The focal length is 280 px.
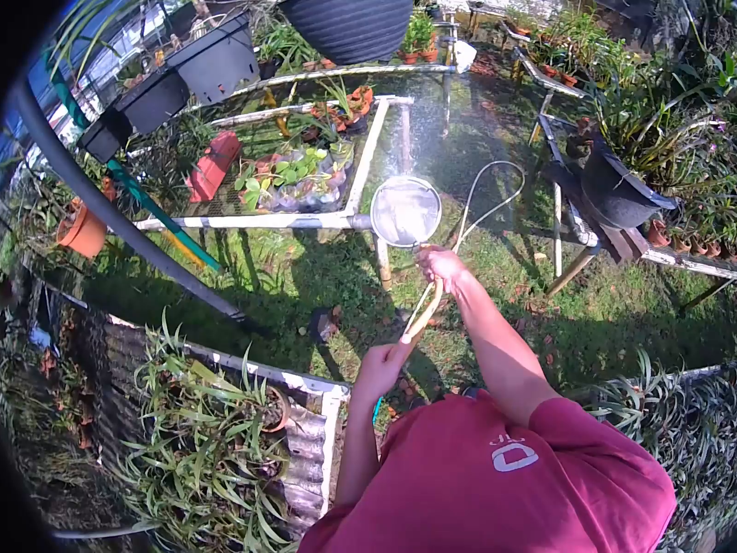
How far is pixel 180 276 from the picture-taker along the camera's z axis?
84.2 cm

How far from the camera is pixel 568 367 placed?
1.243 meters

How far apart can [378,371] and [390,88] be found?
260.0 centimetres

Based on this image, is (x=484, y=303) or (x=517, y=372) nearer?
(x=517, y=372)

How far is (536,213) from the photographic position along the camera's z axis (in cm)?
165.1

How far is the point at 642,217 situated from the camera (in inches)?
26.03

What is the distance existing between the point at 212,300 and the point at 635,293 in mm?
2489

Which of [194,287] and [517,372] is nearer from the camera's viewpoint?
[517,372]

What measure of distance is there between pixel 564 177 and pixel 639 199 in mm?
441

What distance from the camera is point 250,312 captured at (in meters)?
1.675

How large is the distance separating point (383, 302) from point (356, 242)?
41.6 centimetres

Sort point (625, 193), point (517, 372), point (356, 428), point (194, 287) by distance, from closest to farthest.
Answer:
point (517, 372)
point (356, 428)
point (625, 193)
point (194, 287)

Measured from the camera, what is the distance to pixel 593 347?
123.8 cm

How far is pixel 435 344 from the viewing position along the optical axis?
4.741 feet

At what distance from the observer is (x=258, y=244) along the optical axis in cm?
190.5

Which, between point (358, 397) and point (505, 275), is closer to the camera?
point (358, 397)

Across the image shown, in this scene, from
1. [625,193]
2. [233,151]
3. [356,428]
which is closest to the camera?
[356,428]

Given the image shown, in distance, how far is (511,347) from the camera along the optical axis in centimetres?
39.7

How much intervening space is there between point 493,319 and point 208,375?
0.715 m

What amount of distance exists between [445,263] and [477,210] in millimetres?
1365

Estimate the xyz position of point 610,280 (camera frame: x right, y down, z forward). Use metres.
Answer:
(1.600, 0.014, 1.378)

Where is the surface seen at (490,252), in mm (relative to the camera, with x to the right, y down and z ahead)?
(733, -150, 1600)

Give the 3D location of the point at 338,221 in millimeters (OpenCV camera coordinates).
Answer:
(-123, -217, 1114)
